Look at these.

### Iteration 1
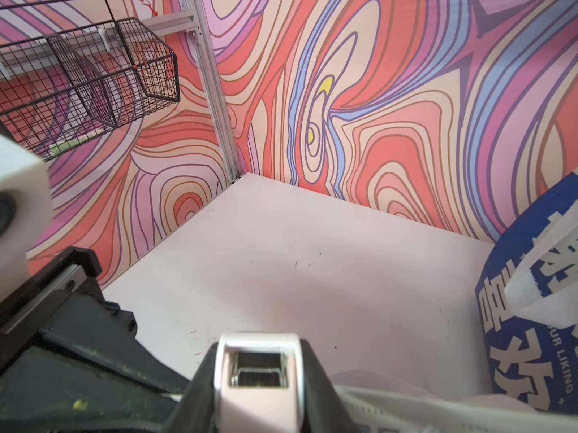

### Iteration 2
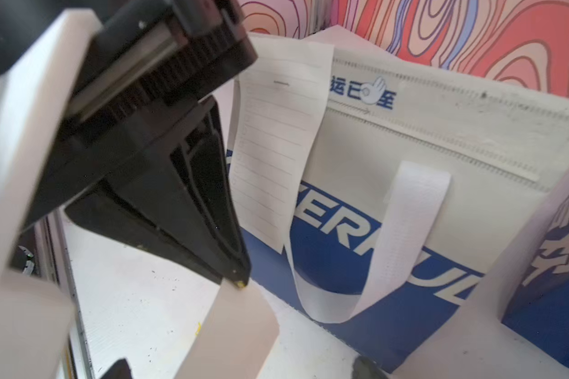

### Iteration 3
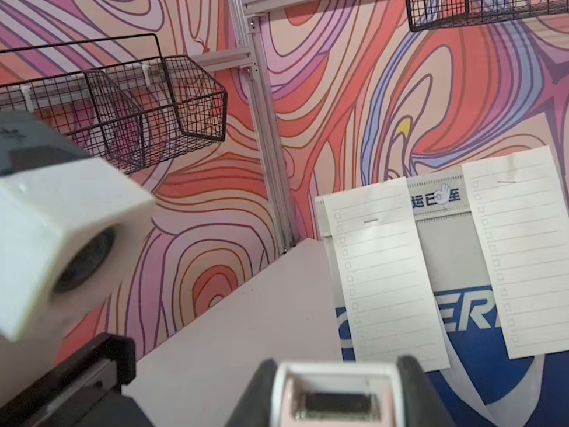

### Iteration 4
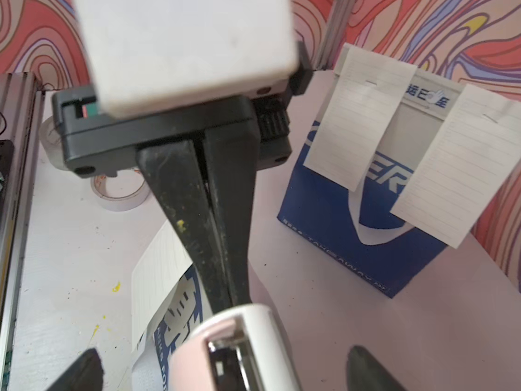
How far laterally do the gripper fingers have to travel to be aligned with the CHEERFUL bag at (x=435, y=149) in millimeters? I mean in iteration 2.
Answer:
right: 108
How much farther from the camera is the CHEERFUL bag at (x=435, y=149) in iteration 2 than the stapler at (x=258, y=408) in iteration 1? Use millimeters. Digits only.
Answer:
99
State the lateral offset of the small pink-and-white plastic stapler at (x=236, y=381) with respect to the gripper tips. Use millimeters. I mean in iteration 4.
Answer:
right: 2
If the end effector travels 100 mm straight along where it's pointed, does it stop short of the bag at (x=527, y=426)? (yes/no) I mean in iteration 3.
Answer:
Yes.
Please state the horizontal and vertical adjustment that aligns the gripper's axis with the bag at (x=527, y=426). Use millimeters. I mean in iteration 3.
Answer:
right: 152 and down: 243
